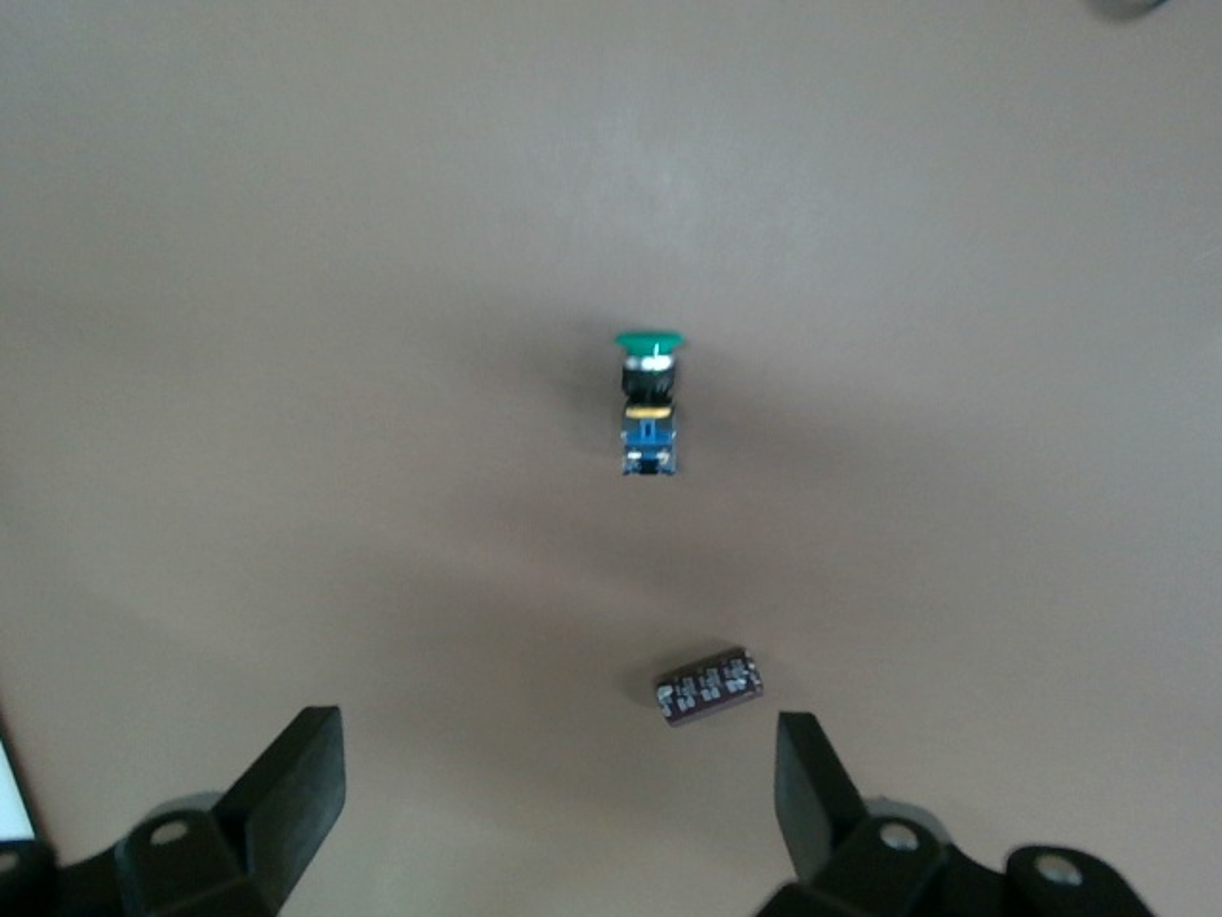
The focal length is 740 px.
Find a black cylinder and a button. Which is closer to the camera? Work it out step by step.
Black cylinder: at (707, 684), depth ≈ 45.7 cm
Button: at (650, 405), depth ≈ 41.0 cm
Compare the depths: 41.0 < 45.7
Closer: button
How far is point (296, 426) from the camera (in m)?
0.465
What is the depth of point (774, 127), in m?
0.399
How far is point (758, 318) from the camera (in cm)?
42.4
